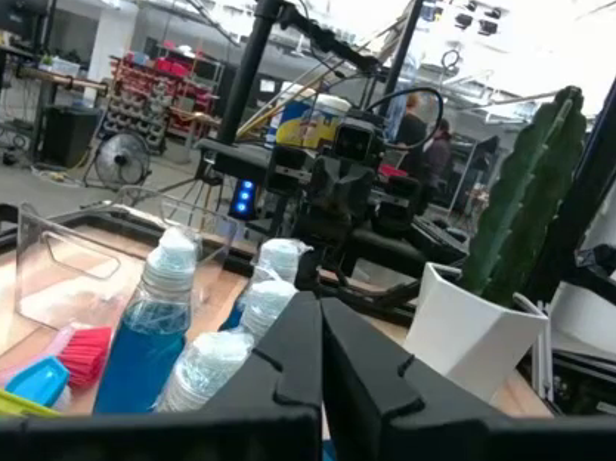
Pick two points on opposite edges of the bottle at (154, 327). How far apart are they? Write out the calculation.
Real size: about 4.1 cm
Opposite edges: (122, 315), (183, 338)
Size in the image = sqrt((183 - 122)^2 + (338 - 315)^2) = 65 px
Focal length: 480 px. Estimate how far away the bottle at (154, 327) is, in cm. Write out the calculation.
Distance = focal length * real size / size in the image = 480 * 4.1 / 65 = 30.3 cm
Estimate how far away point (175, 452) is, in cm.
3.6
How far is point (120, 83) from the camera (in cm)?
377.7
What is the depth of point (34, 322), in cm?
45.9
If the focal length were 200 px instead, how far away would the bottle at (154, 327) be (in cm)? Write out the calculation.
Distance = focal length * real size / size in the image = 200 * 4.1 / 65 = 12.6 cm
